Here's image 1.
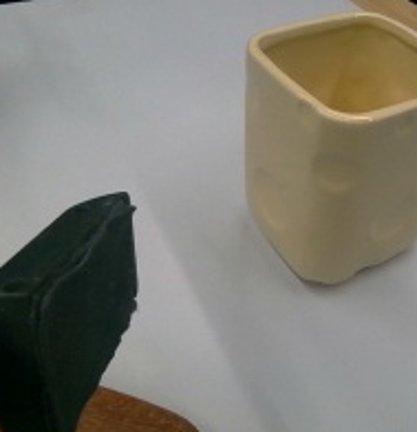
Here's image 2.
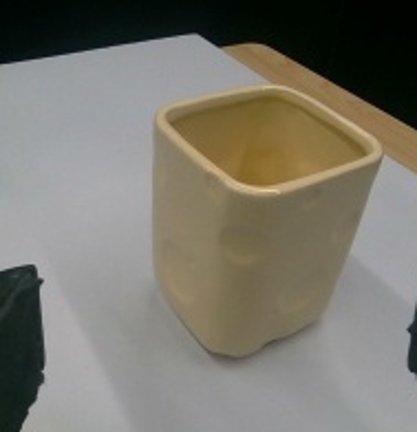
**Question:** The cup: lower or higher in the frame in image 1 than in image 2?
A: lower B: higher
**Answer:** B

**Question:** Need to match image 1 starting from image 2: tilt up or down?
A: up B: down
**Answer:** B

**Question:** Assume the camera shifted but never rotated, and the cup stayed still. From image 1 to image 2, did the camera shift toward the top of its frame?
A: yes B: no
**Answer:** A

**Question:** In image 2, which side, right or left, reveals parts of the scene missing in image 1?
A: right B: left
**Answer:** A

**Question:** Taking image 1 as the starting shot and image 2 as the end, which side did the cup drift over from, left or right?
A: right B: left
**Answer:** A

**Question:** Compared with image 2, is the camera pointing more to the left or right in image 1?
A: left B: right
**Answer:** A

